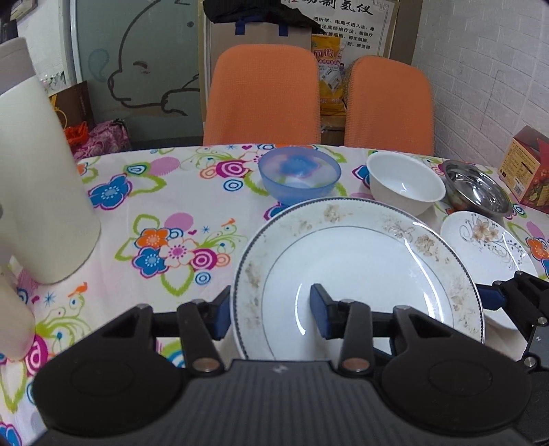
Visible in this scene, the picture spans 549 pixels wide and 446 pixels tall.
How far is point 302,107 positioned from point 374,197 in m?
0.528

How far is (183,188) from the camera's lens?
0.325m

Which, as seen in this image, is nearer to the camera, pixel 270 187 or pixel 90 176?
pixel 270 187

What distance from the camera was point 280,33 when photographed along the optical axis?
2.675ft

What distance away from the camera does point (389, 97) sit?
76.0cm

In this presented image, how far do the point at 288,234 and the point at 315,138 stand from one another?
2.183 ft

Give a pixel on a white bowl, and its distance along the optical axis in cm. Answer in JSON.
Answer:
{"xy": [405, 182], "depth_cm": 34.6}

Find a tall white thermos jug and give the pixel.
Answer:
(38, 192)

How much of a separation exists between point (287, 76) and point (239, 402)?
2.688ft

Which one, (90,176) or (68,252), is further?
(90,176)

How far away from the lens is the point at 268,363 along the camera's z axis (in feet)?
0.200

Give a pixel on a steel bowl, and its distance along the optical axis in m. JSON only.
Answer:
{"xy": [477, 189], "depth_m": 0.344}

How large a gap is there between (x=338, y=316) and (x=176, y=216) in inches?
9.44

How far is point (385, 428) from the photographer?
0.121ft

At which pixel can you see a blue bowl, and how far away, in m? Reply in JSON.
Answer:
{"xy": [299, 175], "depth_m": 0.337}

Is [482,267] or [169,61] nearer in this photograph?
[482,267]

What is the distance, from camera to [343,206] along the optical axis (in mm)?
189

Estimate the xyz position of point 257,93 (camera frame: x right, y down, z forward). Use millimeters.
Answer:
(-79, -417, 716)

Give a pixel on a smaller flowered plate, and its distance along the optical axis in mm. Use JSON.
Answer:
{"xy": [487, 247], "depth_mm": 273}

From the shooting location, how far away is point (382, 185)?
0.928 feet

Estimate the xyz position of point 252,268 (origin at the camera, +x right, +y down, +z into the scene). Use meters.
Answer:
(-0.018, 0.024, 0.151)

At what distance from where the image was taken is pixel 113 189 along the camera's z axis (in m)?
0.317

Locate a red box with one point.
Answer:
(528,172)
